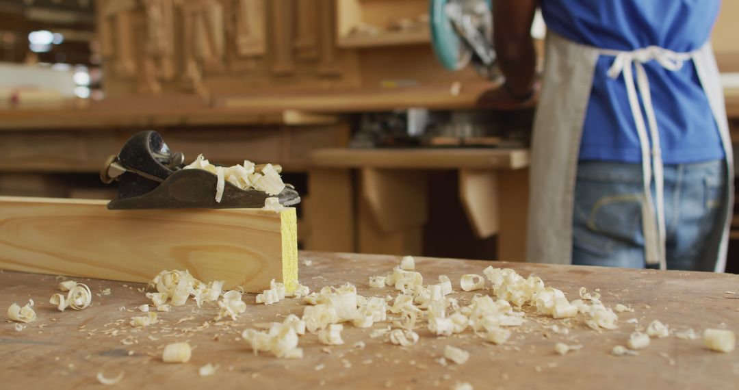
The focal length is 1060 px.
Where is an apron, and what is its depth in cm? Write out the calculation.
Pixel: (569, 135)
Edges: (553, 263), (649, 48)
Size in pixels = sqrt((649 - 553)^2 + (263 - 48)^2) = 235 px
Real size ≈ 56.2 cm
Depth = focal length * real size / size in pixels = 1060 * 56.2 / 235 = 253.5 cm
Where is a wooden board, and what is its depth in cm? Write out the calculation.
Pixel: (422, 158)
Edges: (313, 158), (527, 158)
Size in pixels = 527 - 313 = 214 px
Real size ≈ 60.9 cm
Depth = focal length * real size / size in pixels = 1060 * 60.9 / 214 = 301.7 cm
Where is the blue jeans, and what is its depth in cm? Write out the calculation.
Pixel: (624, 215)
Edges: (573, 216), (720, 212)
Size in pixels = sqrt((720 - 573)^2 + (216 - 212)^2) = 147 px
Real size ≈ 34.4 cm
Depth = focal length * real size / size in pixels = 1060 * 34.4 / 147 = 248.1 cm
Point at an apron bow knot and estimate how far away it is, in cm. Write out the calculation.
Pixel: (644, 137)
Edges: (642, 48), (659, 267)
Size in pixels = sqrt((659 - 642)^2 + (267 - 48)^2) = 220 px
Real size ≈ 51.1 cm
Depth = focal length * real size / size in pixels = 1060 * 51.1 / 220 = 246.2 cm
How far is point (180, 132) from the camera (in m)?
3.626
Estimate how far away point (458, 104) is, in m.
3.223
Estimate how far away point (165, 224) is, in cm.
193.2
